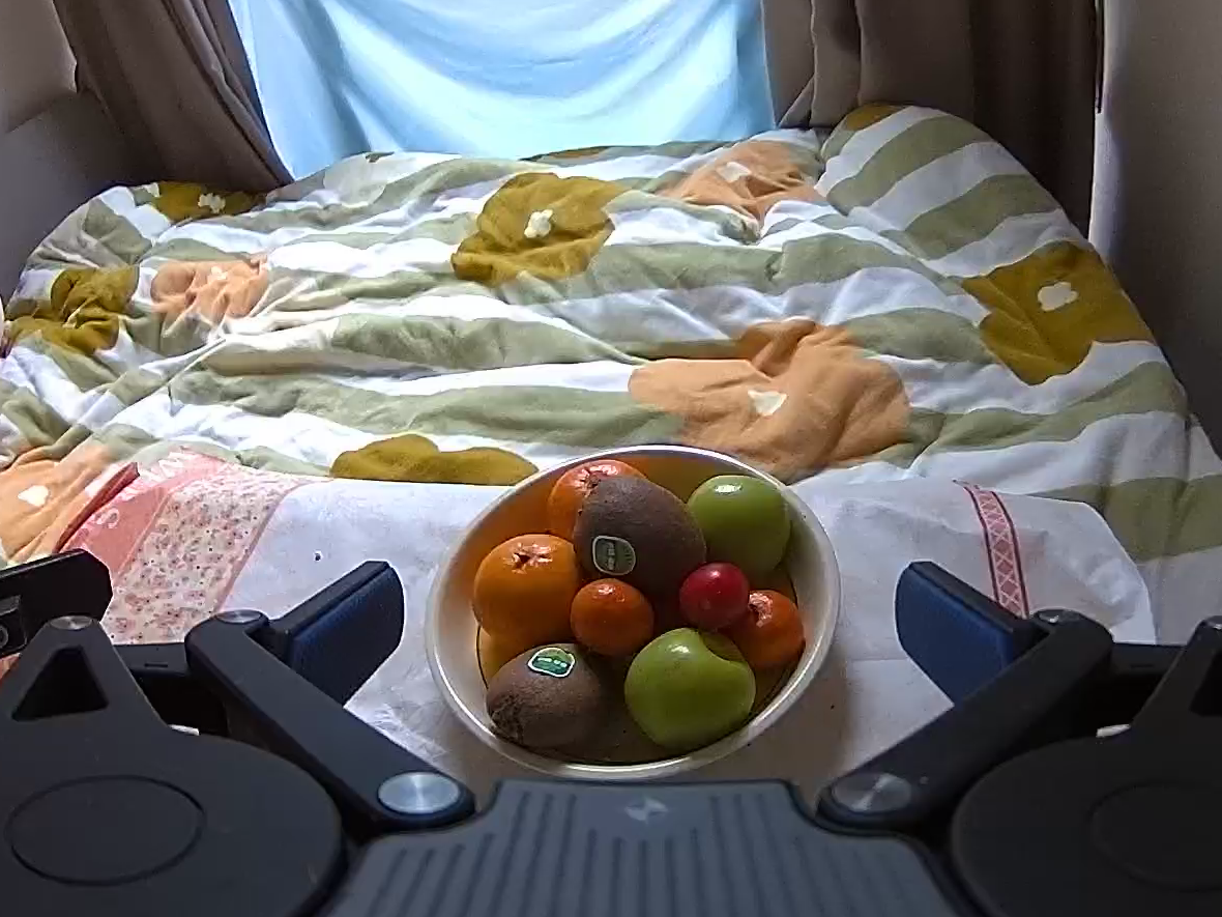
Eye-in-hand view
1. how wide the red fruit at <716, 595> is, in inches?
~1.2 inches.
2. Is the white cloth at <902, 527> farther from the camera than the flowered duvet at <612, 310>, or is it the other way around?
The flowered duvet.
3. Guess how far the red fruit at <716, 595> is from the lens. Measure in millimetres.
~323 millimetres.
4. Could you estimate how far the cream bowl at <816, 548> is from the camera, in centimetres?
~36.3 centimetres.
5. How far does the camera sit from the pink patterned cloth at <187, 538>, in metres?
~0.473 metres.
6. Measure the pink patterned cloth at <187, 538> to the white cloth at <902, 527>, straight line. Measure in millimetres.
~470 millimetres.
